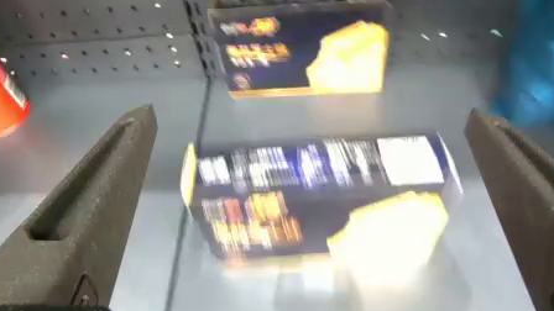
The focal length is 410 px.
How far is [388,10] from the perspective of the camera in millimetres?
395

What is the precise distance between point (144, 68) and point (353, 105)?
0.848 ft

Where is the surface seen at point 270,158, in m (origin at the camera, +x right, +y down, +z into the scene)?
(-0.005, 0.002, 0.271)

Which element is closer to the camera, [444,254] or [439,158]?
[439,158]

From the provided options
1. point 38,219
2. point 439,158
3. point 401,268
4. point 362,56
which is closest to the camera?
point 38,219

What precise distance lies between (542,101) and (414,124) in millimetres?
116

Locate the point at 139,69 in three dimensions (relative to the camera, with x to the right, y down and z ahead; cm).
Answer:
(-17.1, -10.7, 49.7)

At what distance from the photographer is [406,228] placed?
0.941 ft

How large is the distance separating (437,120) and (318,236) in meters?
0.208

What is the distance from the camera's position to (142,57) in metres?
0.485

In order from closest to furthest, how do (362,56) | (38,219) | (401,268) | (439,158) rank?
(38,219), (439,158), (401,268), (362,56)

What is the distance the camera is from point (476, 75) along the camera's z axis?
45.5cm

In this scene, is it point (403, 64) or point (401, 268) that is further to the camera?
point (403, 64)

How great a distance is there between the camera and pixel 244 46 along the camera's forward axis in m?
0.430

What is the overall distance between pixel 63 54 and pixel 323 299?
41.6 cm

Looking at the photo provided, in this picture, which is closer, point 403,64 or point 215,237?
point 215,237

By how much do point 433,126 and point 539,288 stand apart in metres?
0.351

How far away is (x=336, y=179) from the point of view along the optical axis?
255 mm

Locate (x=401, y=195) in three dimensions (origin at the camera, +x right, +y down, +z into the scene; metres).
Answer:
(0.079, 0.025, 0.258)

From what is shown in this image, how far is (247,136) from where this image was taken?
1.428 ft

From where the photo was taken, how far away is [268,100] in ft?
1.534

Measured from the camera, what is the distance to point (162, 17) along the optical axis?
17.59 inches

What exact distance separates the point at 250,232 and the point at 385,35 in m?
0.255
